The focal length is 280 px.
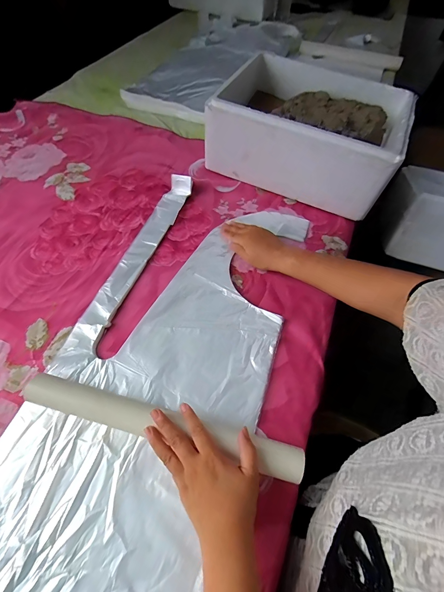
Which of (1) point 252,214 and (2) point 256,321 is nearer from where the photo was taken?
(2) point 256,321

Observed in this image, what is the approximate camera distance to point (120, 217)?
22.58 inches

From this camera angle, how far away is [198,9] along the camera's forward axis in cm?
109.2

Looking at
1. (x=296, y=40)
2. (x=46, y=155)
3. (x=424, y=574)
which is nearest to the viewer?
(x=424, y=574)

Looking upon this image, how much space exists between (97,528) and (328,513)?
26.4 centimetres

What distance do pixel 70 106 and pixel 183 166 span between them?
1.263 ft

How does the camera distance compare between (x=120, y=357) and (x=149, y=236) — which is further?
(x=149, y=236)

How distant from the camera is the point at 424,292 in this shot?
0.319 metres

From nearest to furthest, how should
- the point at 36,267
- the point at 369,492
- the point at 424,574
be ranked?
the point at 424,574, the point at 369,492, the point at 36,267

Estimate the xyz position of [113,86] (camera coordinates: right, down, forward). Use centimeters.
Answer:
(-30.9, -59.8, 79.2)

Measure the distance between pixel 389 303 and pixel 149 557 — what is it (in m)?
0.425

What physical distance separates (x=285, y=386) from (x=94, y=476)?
10.89 inches

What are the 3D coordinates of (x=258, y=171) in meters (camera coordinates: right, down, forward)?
(0.078, -0.265, 0.588)

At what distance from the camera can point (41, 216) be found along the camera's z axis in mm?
567

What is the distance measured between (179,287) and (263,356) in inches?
7.34

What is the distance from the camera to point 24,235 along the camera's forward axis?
21.07 inches

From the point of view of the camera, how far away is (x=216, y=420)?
0.375 m

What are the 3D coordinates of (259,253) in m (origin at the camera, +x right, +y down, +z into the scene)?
(0.064, -0.073, 0.478)

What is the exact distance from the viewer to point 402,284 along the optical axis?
1.223 ft

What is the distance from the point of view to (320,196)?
22.65 inches

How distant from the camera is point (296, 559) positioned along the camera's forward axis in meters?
0.342

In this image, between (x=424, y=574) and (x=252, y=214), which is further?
(x=252, y=214)

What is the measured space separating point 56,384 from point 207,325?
22.5 centimetres
